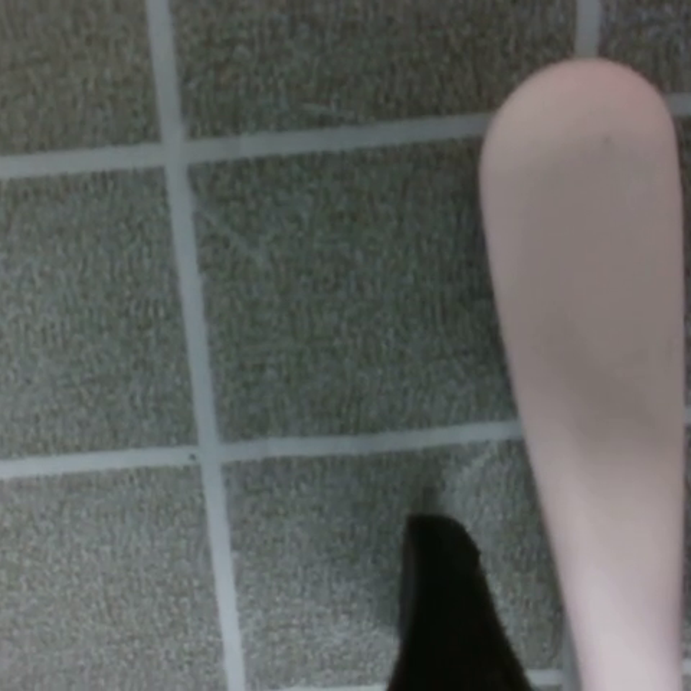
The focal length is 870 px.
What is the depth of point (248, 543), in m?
0.127
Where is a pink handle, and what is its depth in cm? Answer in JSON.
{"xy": [589, 360], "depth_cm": 10.5}
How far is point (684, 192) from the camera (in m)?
0.108
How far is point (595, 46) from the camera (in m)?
0.103
